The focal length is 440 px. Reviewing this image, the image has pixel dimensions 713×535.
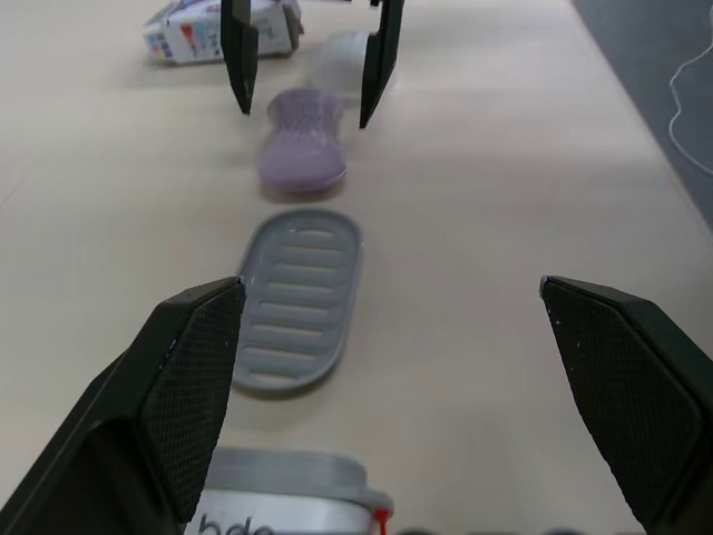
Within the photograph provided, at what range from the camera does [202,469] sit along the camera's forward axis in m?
0.074

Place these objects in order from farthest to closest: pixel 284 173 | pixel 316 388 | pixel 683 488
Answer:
pixel 284 173, pixel 316 388, pixel 683 488

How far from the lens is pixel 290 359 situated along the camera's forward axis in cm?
17.8

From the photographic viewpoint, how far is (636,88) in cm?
31.6

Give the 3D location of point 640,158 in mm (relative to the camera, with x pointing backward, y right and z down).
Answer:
(-259, 169, -64)

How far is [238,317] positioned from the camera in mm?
99

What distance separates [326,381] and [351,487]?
55 millimetres

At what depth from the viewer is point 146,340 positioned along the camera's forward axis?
0.067 m

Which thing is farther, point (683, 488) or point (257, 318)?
point (257, 318)

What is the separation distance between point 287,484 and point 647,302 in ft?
0.307

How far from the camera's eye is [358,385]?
16.9cm

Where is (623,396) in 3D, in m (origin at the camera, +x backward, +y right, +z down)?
(-0.072, 0.044, 0.022)

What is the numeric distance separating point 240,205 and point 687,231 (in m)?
0.232

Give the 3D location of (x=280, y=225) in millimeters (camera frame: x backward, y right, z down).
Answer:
(-231, -41, -22)

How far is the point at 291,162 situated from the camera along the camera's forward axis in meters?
0.243

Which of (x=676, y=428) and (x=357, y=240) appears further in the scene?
(x=357, y=240)

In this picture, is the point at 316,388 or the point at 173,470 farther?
the point at 316,388

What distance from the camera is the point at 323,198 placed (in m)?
0.247

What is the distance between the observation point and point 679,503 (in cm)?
6.1

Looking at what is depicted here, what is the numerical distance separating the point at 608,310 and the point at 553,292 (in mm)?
22

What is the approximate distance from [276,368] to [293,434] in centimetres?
2.9

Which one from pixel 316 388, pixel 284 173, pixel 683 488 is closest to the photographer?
pixel 683 488

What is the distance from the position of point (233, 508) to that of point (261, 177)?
0.185 metres
